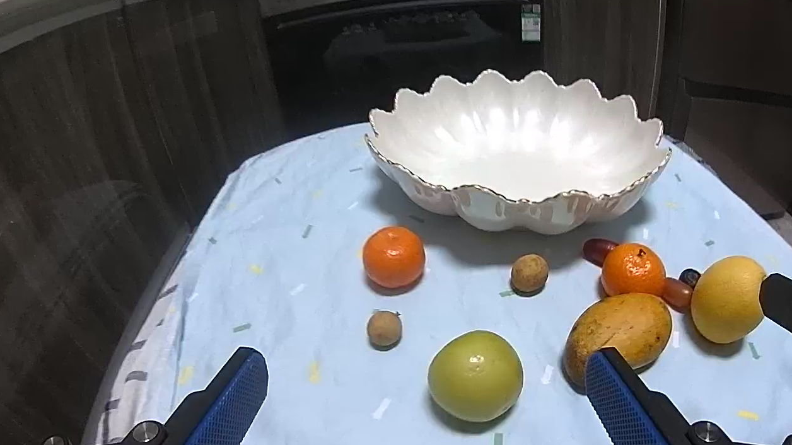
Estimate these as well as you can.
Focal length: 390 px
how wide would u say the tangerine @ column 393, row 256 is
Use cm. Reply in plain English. Edge to edge, the tangerine @ column 393, row 256 spans 4.3 cm.
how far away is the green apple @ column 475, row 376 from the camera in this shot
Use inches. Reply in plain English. The z-distance from the camera to the green apple @ column 475, row 376 is 6.8 in.
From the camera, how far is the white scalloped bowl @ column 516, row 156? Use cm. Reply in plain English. The white scalloped bowl @ column 516, row 156 has a depth from the camera of 41.4 cm.
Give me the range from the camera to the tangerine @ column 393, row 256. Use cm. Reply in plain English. The estimated depth of the tangerine @ column 393, row 256 from the camera is 26.1 cm.
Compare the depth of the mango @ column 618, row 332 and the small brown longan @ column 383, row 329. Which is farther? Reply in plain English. Of the mango @ column 618, row 332 and the small brown longan @ column 383, row 329, the one farther from the camera is the small brown longan.
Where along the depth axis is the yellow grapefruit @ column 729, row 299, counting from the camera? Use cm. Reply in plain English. The range from the camera to the yellow grapefruit @ column 729, row 299 is 17.7 cm.
